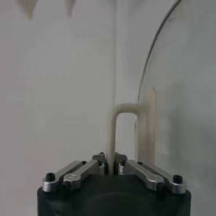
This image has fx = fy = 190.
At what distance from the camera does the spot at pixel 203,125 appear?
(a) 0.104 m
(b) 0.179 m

b

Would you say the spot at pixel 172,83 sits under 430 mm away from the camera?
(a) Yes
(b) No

a

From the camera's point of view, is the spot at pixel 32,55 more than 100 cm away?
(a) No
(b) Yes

a

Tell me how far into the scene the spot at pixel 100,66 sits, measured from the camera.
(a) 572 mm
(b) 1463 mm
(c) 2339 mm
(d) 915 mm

a

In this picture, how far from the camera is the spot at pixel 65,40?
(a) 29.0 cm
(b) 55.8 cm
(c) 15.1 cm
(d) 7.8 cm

b

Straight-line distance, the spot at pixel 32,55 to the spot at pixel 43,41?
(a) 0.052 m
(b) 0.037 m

a

